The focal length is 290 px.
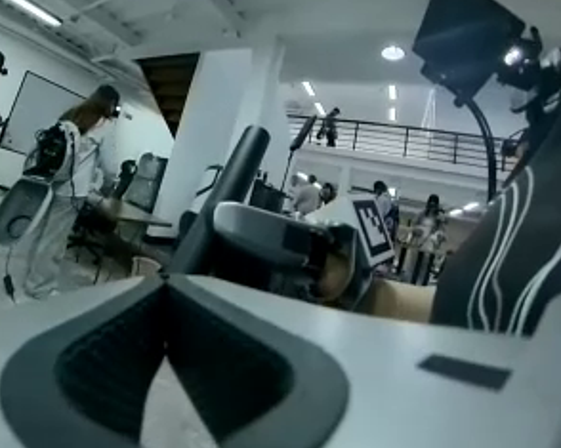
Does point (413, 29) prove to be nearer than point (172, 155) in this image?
Yes

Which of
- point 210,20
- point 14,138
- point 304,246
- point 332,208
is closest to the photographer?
point 304,246

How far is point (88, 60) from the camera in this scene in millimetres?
3410

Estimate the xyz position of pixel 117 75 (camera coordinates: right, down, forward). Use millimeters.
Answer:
(-2741, -2546, 3966)

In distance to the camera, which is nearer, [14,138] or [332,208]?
[332,208]

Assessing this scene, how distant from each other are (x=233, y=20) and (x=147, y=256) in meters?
2.538

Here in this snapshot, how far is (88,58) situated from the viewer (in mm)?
3400

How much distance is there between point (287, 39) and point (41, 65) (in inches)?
150.21

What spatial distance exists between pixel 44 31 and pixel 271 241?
16.340ft

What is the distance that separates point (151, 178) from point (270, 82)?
2.476 m

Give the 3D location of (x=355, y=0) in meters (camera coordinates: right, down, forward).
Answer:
(0.791, -1.787, 2.079)

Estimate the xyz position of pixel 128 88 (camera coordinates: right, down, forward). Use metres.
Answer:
(-2.675, -2.425, 4.318)

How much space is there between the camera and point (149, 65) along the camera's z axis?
3389mm

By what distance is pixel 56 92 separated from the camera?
2.198 metres

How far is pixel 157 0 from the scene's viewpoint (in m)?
2.208

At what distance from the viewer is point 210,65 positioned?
2.896 m

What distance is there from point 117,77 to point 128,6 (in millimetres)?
2050

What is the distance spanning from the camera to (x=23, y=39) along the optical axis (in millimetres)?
2447

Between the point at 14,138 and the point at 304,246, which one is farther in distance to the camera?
the point at 14,138

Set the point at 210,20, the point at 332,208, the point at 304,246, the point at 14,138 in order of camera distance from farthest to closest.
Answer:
the point at 210,20 > the point at 14,138 > the point at 332,208 > the point at 304,246

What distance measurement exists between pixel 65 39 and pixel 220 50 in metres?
2.734

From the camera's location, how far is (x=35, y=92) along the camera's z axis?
1.988m

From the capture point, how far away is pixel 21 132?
203.1 centimetres
